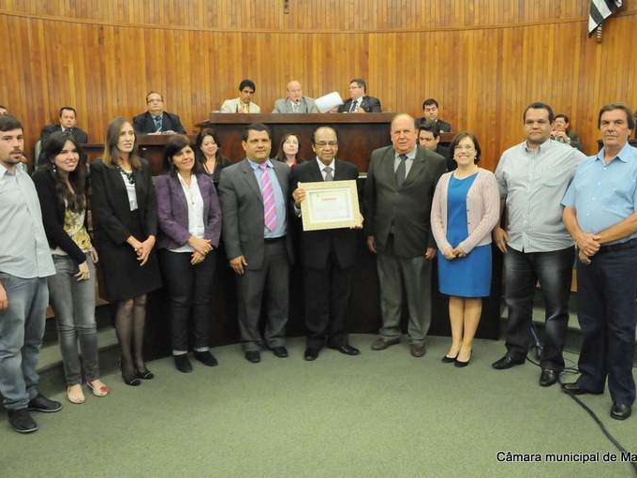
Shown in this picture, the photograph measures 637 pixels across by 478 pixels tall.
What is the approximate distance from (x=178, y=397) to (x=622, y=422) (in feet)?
7.78

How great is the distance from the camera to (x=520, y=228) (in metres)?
3.30

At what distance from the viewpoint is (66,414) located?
2949mm

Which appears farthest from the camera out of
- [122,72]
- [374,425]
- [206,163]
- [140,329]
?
[122,72]

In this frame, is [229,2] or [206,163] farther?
[229,2]

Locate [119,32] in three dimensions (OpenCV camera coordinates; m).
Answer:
(-2.68, -2.78, 7.41)

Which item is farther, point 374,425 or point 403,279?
point 403,279

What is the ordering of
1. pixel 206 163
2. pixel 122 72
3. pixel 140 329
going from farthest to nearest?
pixel 122 72 → pixel 206 163 → pixel 140 329

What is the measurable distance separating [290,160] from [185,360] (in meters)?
1.78

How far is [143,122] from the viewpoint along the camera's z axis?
6.54m

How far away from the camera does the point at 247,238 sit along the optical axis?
12.0 ft

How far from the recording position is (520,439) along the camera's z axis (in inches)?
104

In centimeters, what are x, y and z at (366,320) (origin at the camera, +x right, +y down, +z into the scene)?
(38, 63, 431)

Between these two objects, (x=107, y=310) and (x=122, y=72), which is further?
(x=122, y=72)

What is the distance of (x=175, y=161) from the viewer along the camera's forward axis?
137 inches

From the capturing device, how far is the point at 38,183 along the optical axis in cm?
284

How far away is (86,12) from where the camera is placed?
23.6ft

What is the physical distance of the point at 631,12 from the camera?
23.5ft

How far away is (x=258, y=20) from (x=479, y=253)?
230 inches

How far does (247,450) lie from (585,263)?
1.97 m

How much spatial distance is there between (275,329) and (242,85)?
3.91 metres

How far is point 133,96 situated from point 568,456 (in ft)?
22.7

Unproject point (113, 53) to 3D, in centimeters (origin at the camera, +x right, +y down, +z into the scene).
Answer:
(-275, -249, 741)
